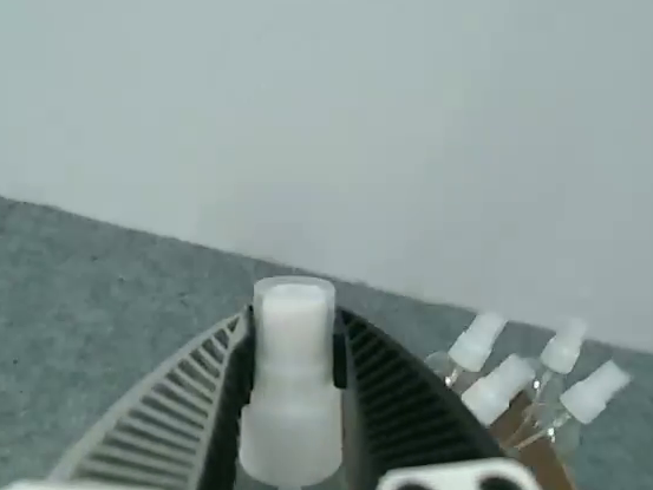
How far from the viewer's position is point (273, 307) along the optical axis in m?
0.13

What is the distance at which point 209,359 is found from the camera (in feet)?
0.35

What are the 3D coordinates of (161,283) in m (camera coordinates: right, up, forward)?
(-0.143, -0.034, 0.461)

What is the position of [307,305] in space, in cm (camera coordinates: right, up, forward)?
(-0.5, -1.4, 12.7)

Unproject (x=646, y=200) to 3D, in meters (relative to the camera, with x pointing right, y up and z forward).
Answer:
(0.343, 0.048, 0.573)

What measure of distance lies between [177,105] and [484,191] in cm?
30.7

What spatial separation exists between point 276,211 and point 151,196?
0.12 m

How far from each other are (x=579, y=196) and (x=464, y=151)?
143mm

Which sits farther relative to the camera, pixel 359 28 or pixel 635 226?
pixel 635 226

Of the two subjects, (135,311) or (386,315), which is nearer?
(135,311)

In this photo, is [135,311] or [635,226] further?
[635,226]

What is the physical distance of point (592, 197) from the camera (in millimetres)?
558

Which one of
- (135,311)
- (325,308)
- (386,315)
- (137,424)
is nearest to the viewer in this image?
(137,424)

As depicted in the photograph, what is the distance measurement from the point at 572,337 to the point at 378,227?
21.5cm

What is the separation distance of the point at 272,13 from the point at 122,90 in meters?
0.14

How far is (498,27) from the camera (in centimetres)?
44.3

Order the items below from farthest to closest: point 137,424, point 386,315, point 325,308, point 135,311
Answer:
point 386,315
point 135,311
point 325,308
point 137,424

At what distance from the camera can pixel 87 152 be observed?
0.47 m

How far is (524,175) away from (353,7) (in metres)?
0.24

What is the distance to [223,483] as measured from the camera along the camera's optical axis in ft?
0.30

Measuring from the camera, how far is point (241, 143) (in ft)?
1.58

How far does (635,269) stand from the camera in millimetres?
631

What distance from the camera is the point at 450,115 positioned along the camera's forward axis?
486mm
